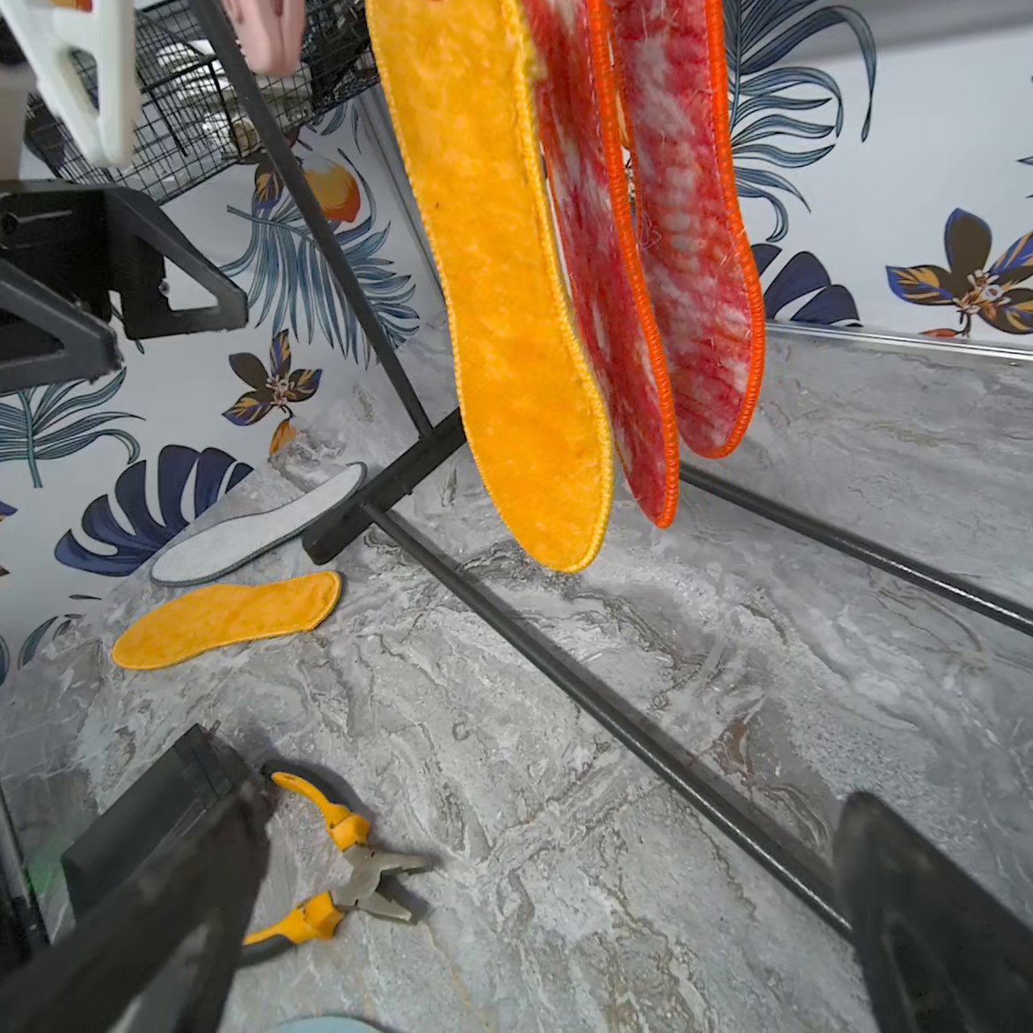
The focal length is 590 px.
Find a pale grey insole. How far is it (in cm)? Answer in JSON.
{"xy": [260, 526], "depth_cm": 63.2}
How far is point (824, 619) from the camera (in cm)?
38.2
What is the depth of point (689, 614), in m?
0.414
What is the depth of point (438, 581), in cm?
50.7
